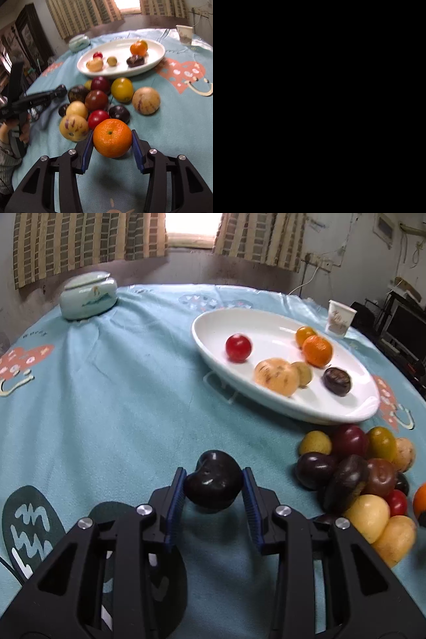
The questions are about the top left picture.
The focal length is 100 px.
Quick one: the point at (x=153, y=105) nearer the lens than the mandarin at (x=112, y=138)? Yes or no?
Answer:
No
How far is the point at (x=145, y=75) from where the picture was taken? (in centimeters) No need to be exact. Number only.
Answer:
20
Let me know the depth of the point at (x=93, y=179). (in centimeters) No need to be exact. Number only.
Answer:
11
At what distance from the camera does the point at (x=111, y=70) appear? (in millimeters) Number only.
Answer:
242
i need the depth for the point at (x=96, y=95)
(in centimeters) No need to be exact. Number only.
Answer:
16
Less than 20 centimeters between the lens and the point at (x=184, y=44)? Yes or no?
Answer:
No
